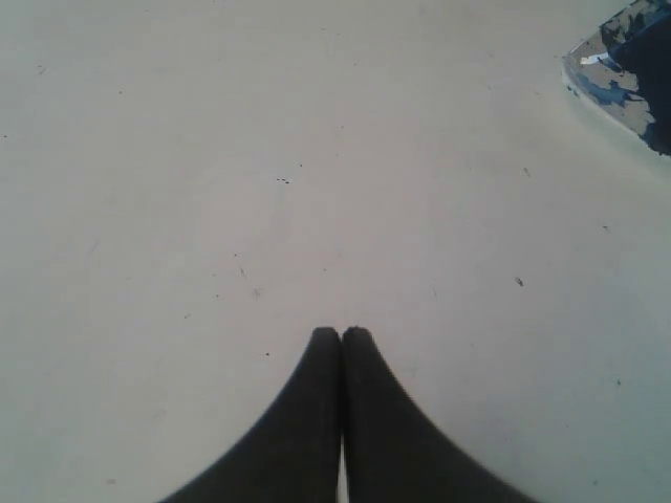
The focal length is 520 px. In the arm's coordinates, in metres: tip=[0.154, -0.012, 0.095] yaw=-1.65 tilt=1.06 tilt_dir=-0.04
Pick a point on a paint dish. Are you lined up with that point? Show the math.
Paint dish: pixel (613, 78)
Going straight down, the gripper lands at: (357, 494)
Offset right in the picture ≈ 0.166 m
Offset up in the picture ≈ 0.225 m
Picture right, in the arm's axes = (cos(yaw), sin(yaw)) = (cos(-1.65), sin(-1.65)) = (-0.079, -0.997)
Picture up, in the arm's axes = (-sin(yaw), cos(yaw)) = (0.997, -0.079)
Move = offset right × picture right + offset up × picture up = 0.166 × (-0.079, -0.997) + 0.225 × (0.997, -0.079) = (0.211, -0.183) m
New position = tip + move = (0.154, -0.012) + (0.211, -0.183) = (0.365, -0.195) m
Length of the move = √(0.211² + (-0.183)²) = 0.279 m
Lined up (within 0.02 m)? 0.279 ≥ 0.02, so no
